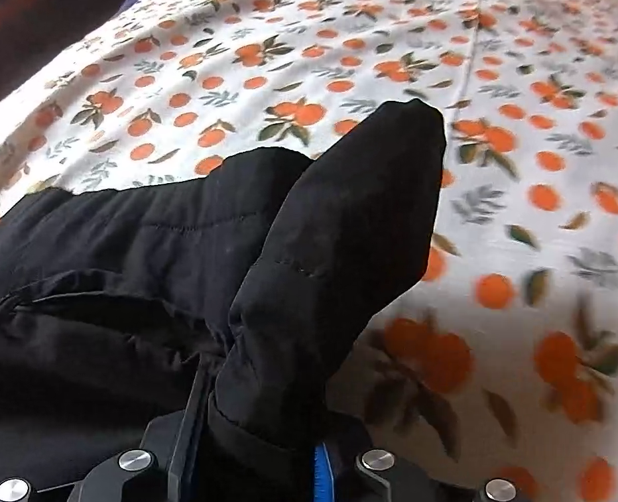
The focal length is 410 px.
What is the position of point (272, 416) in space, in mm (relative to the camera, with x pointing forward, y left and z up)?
(87, 8, -37)

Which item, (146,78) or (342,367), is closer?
(342,367)

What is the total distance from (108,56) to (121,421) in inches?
16.44

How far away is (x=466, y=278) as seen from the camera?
0.189 m

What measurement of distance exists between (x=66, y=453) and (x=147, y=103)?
0.305 m

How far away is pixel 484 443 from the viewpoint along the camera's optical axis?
138 millimetres

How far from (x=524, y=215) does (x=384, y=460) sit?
183mm

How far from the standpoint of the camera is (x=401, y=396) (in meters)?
0.157

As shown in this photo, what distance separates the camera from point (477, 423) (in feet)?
0.474

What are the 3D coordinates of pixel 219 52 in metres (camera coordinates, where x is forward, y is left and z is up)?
(0.390, 0.089, 0.214)

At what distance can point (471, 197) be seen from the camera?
22.2cm

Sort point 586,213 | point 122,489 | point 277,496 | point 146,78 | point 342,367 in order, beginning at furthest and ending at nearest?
point 146,78 > point 586,213 > point 342,367 > point 277,496 > point 122,489

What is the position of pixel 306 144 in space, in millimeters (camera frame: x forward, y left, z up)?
(271, 1, 73)

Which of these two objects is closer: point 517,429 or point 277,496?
point 277,496

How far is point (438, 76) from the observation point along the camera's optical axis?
0.312 meters

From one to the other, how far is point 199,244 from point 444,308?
112 mm

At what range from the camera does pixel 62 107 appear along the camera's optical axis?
35.0 centimetres

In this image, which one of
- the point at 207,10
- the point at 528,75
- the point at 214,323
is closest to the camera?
the point at 214,323

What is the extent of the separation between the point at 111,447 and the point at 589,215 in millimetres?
273

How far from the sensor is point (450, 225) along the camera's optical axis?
21.1 centimetres

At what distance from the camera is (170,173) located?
271mm

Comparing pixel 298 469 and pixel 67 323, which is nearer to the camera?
pixel 298 469

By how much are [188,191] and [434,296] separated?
0.122 metres
